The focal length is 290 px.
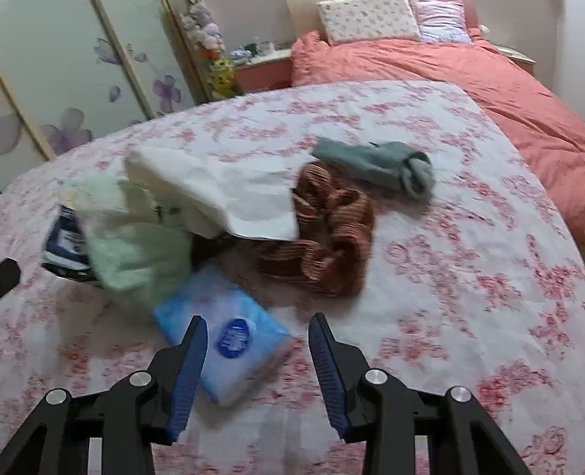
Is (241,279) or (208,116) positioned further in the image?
(208,116)

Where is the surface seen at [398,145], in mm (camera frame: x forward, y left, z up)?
(213, -85, 72)

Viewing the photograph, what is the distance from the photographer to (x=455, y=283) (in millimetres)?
154

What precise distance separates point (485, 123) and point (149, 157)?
34.5 cm

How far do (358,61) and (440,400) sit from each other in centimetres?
156.6

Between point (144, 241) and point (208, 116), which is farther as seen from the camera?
point (208, 116)

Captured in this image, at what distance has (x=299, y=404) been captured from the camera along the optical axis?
4.95 inches

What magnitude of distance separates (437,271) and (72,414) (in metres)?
0.186

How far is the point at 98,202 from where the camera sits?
0.495ft

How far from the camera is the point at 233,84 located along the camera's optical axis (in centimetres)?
194.5

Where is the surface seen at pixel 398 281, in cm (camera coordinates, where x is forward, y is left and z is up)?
(16.4, -6.3, -2.5)

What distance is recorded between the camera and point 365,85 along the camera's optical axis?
0.378 meters

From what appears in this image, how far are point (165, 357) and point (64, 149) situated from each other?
4.124 ft

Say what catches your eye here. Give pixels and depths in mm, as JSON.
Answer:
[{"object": "grey-green cloth", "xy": [383, 164], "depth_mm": 207}, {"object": "dark blue wrapper", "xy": [68, 245], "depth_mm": 142}, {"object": "white paper sheet", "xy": [222, 193], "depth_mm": 150}, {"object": "blue tissue pack", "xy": [227, 335], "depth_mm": 132}, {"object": "brown striped cloth", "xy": [322, 236], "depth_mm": 170}, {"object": "pale green crumpled bag", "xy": [132, 245], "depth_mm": 153}]

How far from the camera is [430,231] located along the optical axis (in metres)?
0.183

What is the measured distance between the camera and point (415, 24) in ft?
4.803

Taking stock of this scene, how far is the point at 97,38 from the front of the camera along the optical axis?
3.225ft

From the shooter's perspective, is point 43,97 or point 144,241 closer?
point 144,241
